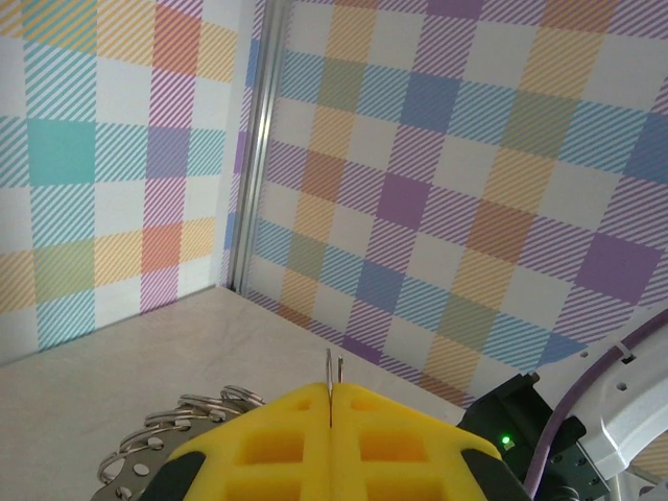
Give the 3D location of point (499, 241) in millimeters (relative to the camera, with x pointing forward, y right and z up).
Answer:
(686, 288, 17)

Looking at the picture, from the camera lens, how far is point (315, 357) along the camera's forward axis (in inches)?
29.42

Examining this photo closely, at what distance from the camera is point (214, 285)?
93.5 centimetres

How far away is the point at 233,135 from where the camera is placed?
2.710 ft

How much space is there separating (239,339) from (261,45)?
1.868ft

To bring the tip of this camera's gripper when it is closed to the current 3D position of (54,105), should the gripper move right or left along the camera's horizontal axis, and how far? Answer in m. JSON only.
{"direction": "left", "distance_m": 0.356}

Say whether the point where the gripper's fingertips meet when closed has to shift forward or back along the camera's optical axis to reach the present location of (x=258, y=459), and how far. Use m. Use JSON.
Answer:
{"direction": "back", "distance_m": 0.020}

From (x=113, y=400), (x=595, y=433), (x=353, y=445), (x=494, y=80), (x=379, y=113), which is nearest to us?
(x=353, y=445)

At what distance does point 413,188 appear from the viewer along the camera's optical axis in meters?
0.741

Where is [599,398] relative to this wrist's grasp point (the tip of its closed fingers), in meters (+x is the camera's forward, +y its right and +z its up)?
(0.172, 0.176, -0.060)

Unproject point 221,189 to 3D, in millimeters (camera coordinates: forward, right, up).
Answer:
(853, -221, 130)

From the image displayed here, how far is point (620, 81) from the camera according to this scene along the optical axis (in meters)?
0.565

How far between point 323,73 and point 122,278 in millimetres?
525

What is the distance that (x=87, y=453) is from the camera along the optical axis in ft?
1.550

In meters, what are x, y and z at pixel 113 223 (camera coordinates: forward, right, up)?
(0.657, -0.347, 0.045)

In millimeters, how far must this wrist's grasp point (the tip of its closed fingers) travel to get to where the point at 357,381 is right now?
645

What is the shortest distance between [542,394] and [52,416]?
554mm

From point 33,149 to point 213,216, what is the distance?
1.207 feet

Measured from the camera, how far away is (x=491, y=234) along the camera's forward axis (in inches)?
27.18

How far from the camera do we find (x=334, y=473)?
5.9 cm

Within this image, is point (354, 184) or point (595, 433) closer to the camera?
point (595, 433)

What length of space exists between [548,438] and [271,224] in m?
0.736

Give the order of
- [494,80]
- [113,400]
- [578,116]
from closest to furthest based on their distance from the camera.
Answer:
[113,400]
[578,116]
[494,80]

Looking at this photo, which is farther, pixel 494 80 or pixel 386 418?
pixel 494 80

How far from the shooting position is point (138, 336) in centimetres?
69.6

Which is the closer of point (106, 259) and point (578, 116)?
point (578, 116)

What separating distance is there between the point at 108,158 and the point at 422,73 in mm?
523
